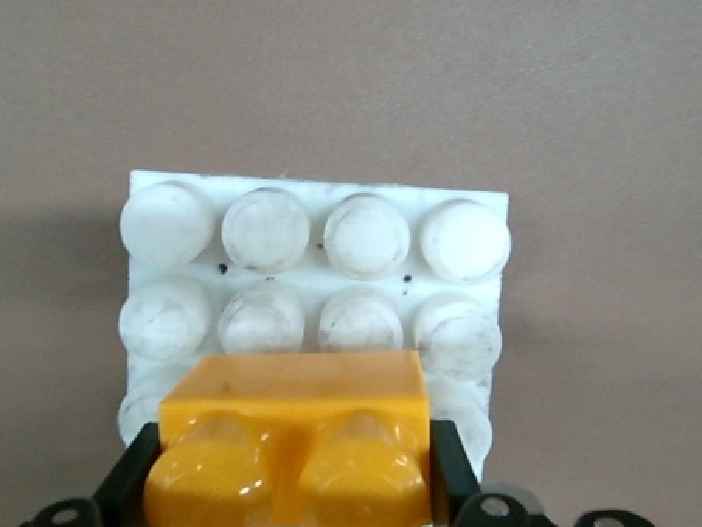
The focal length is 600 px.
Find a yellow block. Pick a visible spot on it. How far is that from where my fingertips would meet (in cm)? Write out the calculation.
Where the fingertips would meet: at (301, 446), depth ≈ 16.4 cm
Yellow block: at (311, 443), depth ≈ 13.5 cm
Ahead = object depth - fingertip depth = 13.5 - 16.4 = -2.9 cm
Right of the fingertips ≈ 0.4 cm
Down from the fingertips ≈ -1.2 cm
Straight-line distance = √(ahead² + right² + down²) = √((-2.9)² + 0.4² + (-1.2)²) = 3.2 cm
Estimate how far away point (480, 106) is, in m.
0.203
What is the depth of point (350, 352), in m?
0.171
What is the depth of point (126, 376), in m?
0.214
